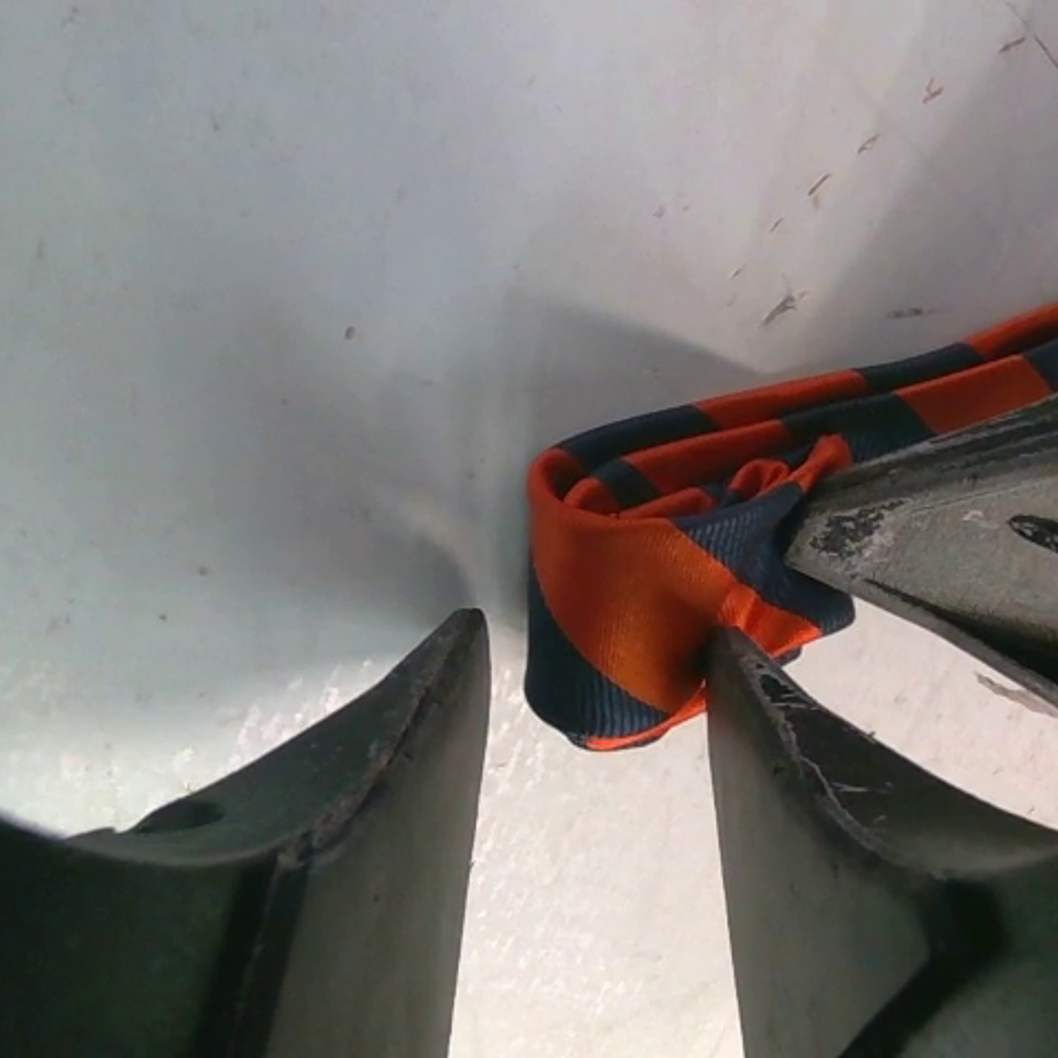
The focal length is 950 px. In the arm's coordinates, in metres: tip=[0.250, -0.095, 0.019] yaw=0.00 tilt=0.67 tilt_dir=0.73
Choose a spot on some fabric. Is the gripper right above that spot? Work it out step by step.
Fabric: pixel (666, 494)
Going straight down, the gripper lands at: (590, 643)
Error right in the picture ≈ 0.016 m
Error up in the picture ≈ 0.021 m
Picture right, in the arm's axes = (cos(yaw), sin(yaw)) = (cos(0.00), sin(0.00)) = (1.000, 0.000)
Picture up, in the arm's axes = (-sin(yaw), cos(yaw)) = (0.000, 1.000)
Move = error right * picture right + error up * picture up = 0.016 * (1.000, 0.000) + 0.021 * (0.000, 1.000) = (0.016, 0.021) m
New position = tip + move = (0.250, -0.095) + (0.016, 0.021) = (0.266, -0.074) m
Distance to move = sqrt(0.016^2 + 0.021^2) = 0.026 m
Lined up (within 0.02 m)? 0.026 >= 0.02, so no
